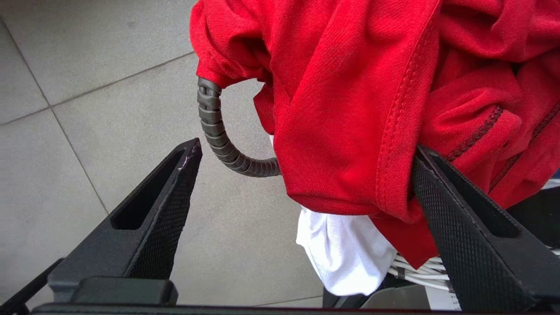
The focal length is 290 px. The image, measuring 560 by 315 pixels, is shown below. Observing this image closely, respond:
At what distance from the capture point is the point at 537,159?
16.6 centimetres

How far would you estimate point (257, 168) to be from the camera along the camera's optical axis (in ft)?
0.67

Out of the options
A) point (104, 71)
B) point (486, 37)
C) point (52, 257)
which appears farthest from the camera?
point (52, 257)

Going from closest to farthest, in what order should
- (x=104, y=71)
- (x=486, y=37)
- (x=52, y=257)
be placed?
(x=486, y=37)
(x=104, y=71)
(x=52, y=257)

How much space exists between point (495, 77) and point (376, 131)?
5.9cm

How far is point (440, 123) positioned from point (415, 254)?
114 millimetres

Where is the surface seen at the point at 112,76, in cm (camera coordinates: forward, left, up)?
(55.9, 33.4, 16.9)

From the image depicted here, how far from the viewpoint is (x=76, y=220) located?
0.69 m

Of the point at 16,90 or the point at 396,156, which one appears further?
the point at 16,90

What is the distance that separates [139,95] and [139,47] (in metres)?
0.09

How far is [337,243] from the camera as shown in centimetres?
24.1

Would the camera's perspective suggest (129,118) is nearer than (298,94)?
No

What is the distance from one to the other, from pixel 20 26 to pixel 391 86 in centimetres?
72.4

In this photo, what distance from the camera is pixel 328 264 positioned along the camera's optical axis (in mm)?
245

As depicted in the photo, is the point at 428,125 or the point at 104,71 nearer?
the point at 428,125

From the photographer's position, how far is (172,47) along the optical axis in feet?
1.74

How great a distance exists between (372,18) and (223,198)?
55.0 centimetres

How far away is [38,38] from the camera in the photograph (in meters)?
0.55

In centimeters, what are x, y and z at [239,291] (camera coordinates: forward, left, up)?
(70.3, 10.1, -32.3)

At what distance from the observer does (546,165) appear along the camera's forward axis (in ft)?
0.55

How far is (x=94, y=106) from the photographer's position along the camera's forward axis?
58.1cm

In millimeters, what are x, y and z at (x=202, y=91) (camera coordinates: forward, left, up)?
(153, 42, 38)

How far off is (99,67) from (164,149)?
0.20 m
